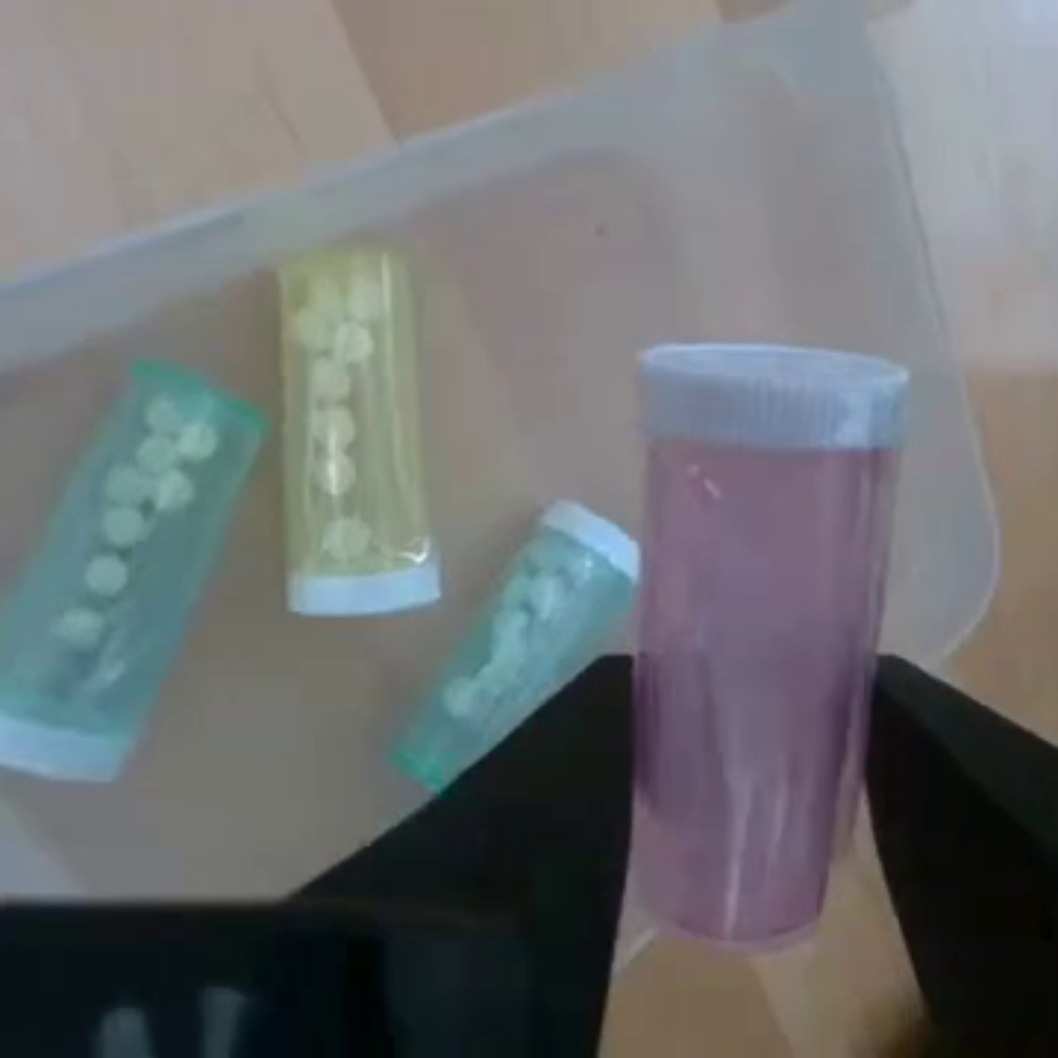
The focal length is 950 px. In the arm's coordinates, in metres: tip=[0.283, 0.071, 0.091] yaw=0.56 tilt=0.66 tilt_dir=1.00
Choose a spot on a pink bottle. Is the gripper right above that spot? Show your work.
Pink bottle: pixel (759, 636)
Spot straight below the gripper: (437, 580)
Error right in the picture ≈ -0.013 m, ignoring height (the point only appears right of the landing spot because of the viewpoint)
Error up in the picture ≈ 0.011 m, ignoring height (the point only appears below the landing spot because of the viewpoint)
Picture right, in the arm's axes = (cos(yaw), sin(yaw)) = (cos(0.56), sin(0.56)) = (0.847, 0.531)
Picture up, in the arm's axes = (-sin(yaw), cos(yaw)) = (-0.531, 0.847)
Move = error right × picture right + error up × picture up = -0.013 × (0.847, 0.531) + 0.011 × (-0.531, 0.847) = (-0.017, 0.002) m
Goal = tip + move = (0.283, 0.071) + (-0.017, 0.002) = (0.266, 0.073) m
Length of the move = √((-0.017)² + 0.002²) = 0.017 m
Lined up (within 0.02 m)? 0.017 < 0.02, so yes
